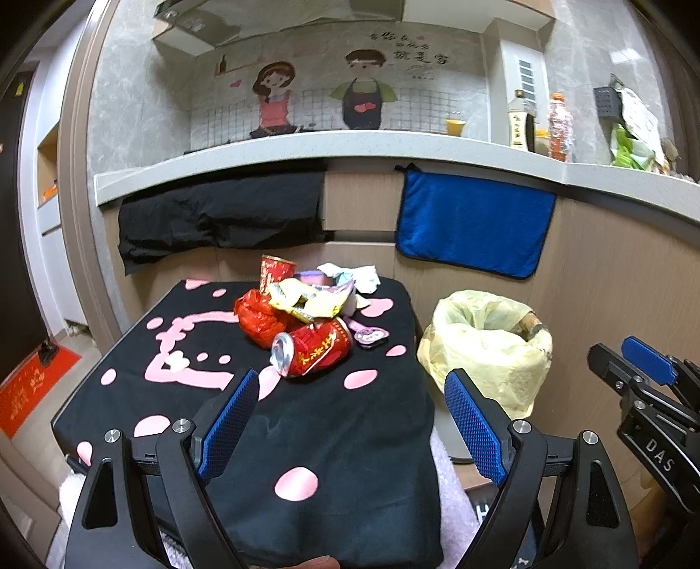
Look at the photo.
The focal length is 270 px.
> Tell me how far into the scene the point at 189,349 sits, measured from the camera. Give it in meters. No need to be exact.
Maybe 0.40 m.
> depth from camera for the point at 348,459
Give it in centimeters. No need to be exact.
It's roughly 24 cm from the lens.
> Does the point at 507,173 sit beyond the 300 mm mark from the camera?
Yes
